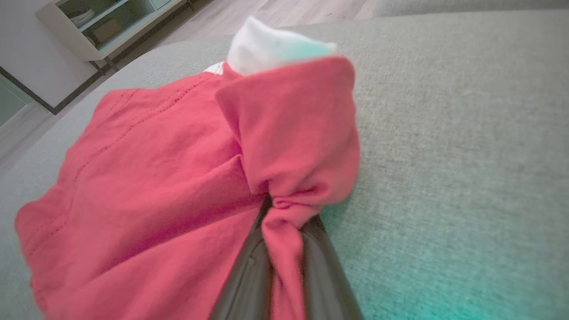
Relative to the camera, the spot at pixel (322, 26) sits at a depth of 20 cm.
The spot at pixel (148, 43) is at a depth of 178 cm.
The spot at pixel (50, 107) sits 147 cm from the camera.
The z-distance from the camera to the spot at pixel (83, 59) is 151 cm.
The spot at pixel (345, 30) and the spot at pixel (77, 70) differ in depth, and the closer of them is the spot at pixel (345, 30).
